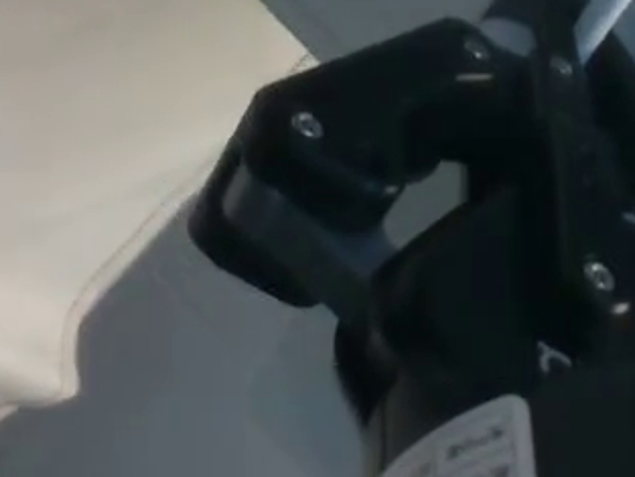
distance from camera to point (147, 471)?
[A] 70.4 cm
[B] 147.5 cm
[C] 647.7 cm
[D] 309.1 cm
[B] 147.5 cm

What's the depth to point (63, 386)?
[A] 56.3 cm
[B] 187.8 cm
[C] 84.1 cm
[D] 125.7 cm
[C] 84.1 cm

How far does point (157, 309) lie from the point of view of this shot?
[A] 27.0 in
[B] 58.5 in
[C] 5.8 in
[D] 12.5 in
[B] 58.5 in

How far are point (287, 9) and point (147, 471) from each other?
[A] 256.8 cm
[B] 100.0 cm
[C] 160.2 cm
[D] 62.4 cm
[B] 100.0 cm

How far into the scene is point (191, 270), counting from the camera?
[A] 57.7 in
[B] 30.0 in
[A] 57.7 in

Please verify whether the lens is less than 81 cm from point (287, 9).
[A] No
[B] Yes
[B] Yes

